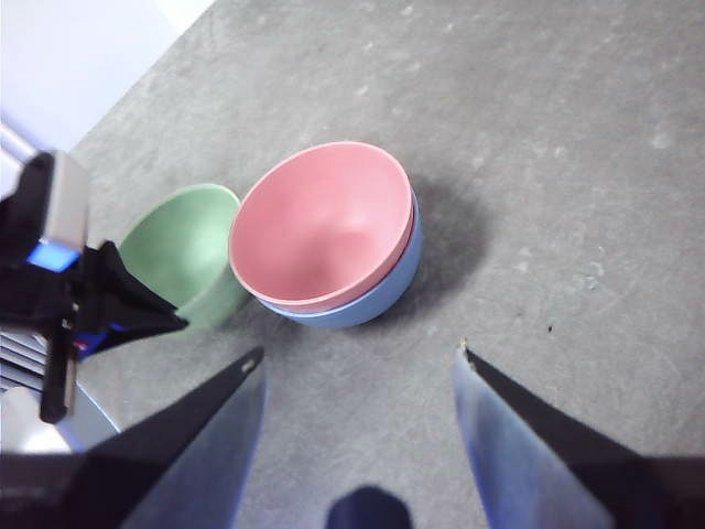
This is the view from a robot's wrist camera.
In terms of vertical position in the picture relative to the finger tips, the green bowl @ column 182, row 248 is further up.
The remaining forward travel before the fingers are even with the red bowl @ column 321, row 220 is 32.1 cm.
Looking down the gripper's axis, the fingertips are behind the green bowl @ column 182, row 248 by 35.0 cm.
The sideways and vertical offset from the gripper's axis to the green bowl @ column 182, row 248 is 17.7 cm left and 9.3 cm down.
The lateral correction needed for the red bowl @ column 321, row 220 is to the left.
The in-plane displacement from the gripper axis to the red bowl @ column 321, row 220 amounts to 3.6 cm left and 5.6 cm down.
